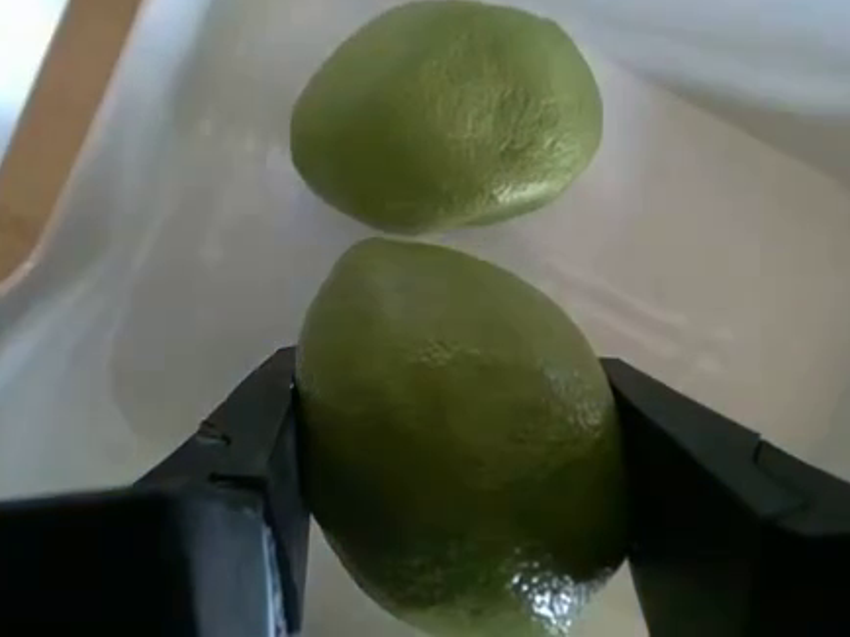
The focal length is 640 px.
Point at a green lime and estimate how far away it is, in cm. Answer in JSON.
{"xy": [447, 126], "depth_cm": 10.7}
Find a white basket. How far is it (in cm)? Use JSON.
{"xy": [796, 263], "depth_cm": 15.8}
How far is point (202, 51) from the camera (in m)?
0.138
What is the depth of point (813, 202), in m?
0.158
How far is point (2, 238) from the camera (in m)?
0.135
